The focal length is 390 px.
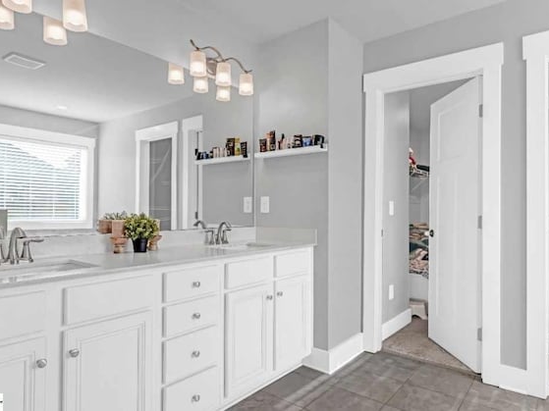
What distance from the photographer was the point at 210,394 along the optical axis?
200 centimetres

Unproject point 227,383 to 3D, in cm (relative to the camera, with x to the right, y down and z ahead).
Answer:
(-25, 96, 210)

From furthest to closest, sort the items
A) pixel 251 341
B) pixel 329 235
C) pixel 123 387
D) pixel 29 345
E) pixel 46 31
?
pixel 329 235 > pixel 251 341 > pixel 46 31 > pixel 123 387 > pixel 29 345

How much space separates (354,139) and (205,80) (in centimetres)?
119

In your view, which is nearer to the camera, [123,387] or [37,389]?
[37,389]

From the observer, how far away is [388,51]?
304cm

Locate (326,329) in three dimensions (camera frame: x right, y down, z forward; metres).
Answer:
(0.36, 0.86, 2.73)

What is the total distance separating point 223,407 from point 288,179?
160 cm

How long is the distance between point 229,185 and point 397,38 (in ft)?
5.54

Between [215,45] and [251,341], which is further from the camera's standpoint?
[215,45]

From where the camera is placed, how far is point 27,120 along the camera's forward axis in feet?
6.33

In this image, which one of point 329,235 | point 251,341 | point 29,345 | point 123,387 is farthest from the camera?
point 329,235

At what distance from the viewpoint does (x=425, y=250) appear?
15.9 feet

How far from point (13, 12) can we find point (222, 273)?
161 centimetres

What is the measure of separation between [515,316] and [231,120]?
2.33 m

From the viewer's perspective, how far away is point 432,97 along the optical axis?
15.1 feet

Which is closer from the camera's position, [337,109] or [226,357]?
[226,357]

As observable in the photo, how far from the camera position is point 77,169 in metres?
2.09

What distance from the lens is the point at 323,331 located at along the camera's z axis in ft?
9.03

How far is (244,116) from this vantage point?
10.1 ft

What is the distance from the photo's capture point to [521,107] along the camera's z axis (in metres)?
2.48

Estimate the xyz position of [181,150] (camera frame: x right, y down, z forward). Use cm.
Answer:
(-64, -37, 265)

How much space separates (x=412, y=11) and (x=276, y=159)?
4.50 ft
